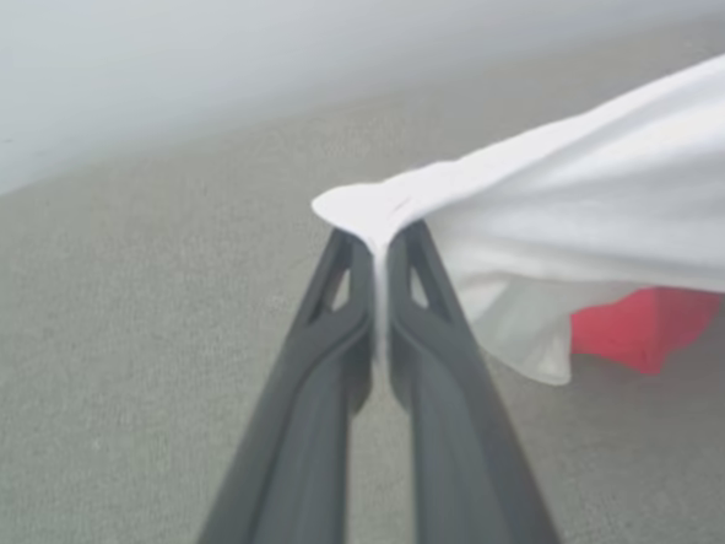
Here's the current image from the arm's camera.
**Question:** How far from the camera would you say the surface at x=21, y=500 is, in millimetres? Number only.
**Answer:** 344

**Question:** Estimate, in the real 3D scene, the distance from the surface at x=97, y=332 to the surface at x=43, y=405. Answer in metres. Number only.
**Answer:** 0.051

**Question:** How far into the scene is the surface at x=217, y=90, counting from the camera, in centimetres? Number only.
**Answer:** 68.4

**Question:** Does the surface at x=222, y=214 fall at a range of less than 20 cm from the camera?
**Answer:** no

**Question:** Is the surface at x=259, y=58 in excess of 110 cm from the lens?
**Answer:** no

